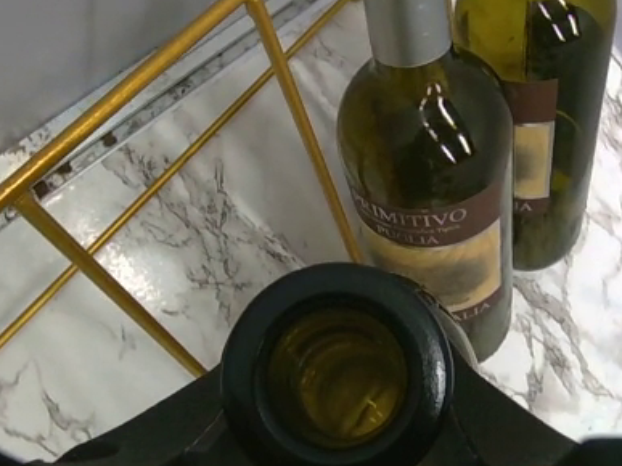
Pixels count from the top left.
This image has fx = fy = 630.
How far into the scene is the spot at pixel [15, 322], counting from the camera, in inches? ~13.5 inches
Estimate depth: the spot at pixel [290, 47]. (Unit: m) ~0.403 meters
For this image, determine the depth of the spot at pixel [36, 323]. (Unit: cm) ~34.9 centimeters
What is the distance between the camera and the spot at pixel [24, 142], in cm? ~38.8 centimeters
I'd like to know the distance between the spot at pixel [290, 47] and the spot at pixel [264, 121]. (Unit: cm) ~5.0 centimeters
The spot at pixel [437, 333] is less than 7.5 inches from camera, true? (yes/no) yes
